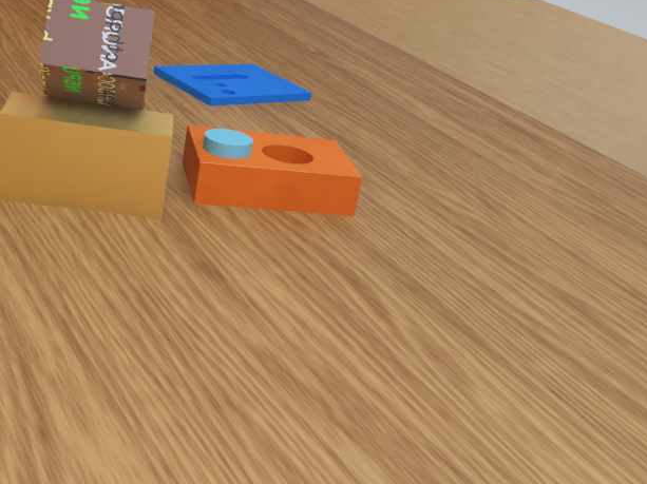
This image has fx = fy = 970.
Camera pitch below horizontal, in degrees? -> 23 deg
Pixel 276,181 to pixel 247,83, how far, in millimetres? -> 296 mm
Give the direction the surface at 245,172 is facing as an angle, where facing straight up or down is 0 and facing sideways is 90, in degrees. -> 89 deg
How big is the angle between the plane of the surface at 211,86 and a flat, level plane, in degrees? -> 1 deg
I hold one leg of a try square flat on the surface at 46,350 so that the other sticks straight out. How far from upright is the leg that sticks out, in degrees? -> 0 deg
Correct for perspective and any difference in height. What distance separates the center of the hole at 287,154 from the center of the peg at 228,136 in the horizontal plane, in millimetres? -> 46 mm
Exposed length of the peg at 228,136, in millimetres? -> 10 mm
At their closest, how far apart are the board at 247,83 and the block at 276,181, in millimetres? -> 155 mm
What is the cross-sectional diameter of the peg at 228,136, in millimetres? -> 35 mm
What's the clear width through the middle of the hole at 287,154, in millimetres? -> 38 mm
